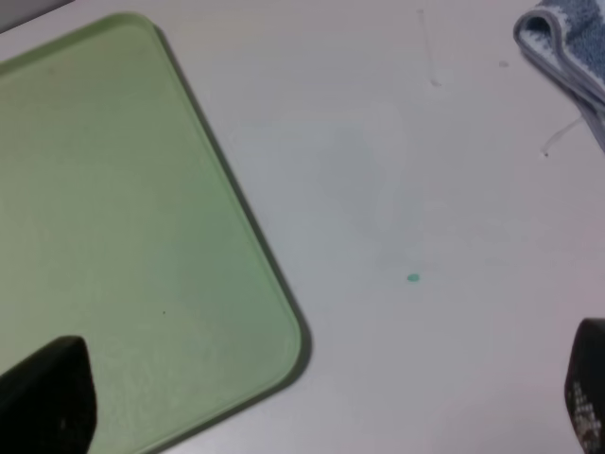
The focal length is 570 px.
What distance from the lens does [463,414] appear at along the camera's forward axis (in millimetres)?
378

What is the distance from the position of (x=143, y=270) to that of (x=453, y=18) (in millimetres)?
338

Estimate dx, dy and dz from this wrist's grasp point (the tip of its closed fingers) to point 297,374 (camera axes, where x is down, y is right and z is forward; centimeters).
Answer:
(7.0, -1.1, 27.7)

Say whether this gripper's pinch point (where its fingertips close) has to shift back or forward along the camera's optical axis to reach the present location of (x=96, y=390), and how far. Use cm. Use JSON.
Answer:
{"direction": "back", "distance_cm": 2.5}

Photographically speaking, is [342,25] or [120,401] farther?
[342,25]

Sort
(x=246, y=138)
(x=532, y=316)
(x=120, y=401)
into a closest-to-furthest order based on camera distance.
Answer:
(x=120, y=401)
(x=532, y=316)
(x=246, y=138)

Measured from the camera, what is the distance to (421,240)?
427mm

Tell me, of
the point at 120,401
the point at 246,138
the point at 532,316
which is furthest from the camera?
the point at 246,138

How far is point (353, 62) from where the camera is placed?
0.50m

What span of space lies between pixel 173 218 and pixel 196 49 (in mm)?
168

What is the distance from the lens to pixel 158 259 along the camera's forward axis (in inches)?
17.54

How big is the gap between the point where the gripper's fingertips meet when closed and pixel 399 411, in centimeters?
28.1

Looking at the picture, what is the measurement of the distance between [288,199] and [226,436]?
0.18 m

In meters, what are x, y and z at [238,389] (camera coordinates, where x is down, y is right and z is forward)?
(0.110, -0.048, 0.400)

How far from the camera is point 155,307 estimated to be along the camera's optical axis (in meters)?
0.43

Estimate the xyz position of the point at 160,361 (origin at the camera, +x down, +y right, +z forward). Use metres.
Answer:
(0.094, -0.106, 0.414)

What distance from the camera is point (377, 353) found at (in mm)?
400

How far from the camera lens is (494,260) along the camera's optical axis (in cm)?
41.5

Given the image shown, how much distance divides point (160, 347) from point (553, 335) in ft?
0.90

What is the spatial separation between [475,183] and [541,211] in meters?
0.05

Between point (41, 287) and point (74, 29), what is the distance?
0.26m

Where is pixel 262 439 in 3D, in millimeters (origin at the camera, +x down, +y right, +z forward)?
(140, -31, 388)

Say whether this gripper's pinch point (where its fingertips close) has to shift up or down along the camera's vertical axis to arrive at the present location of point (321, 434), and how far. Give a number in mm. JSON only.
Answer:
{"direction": "down", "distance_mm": 106}

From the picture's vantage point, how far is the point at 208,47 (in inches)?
20.65

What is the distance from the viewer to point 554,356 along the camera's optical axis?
10.2 cm

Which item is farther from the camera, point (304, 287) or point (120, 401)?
point (304, 287)
